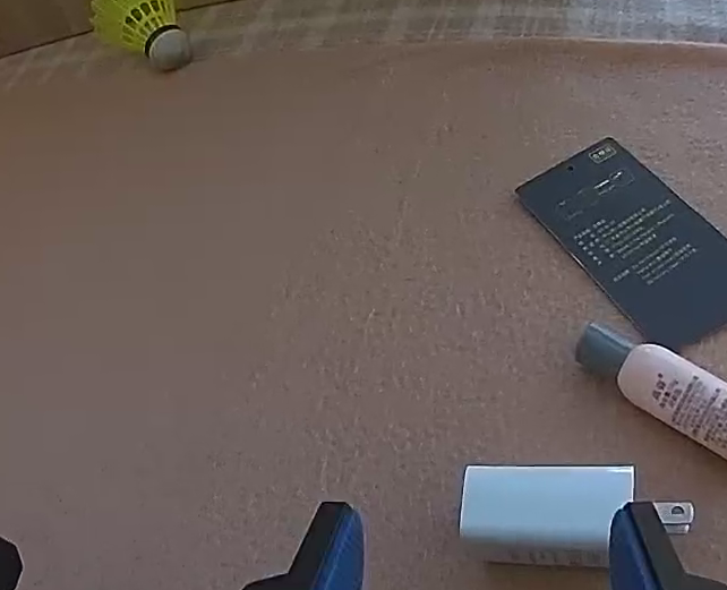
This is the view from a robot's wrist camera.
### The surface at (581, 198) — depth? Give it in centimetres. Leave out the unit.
25.8

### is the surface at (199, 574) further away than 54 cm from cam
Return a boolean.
false

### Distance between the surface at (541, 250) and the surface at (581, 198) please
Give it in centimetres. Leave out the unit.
2.8

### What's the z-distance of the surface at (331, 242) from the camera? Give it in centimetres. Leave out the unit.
28.8

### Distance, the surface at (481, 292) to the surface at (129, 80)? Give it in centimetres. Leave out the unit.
29.4

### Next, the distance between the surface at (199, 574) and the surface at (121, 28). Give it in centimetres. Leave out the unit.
33.3

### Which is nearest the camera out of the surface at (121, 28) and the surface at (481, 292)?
surface at (481, 292)

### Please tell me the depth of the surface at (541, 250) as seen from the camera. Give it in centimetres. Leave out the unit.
25.3

